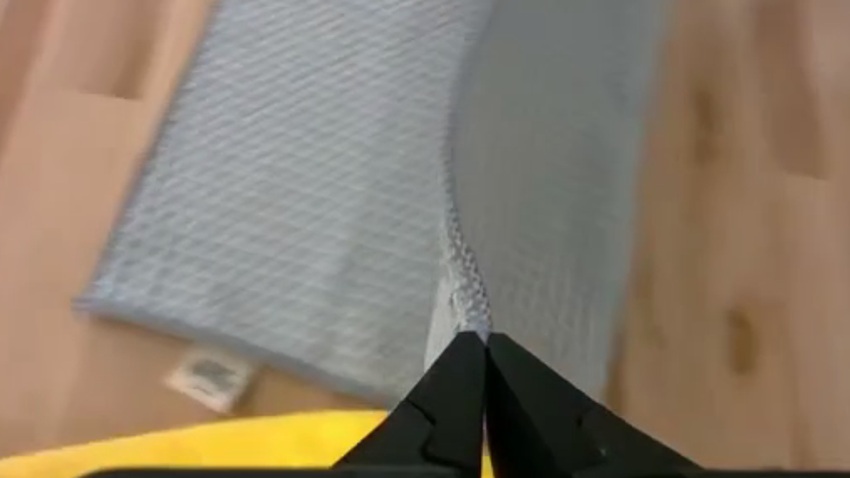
estimated width of the small tag at 212,376 - 0.024 m.
camera-to-small tag at 212,376 distance - 0.194 m.
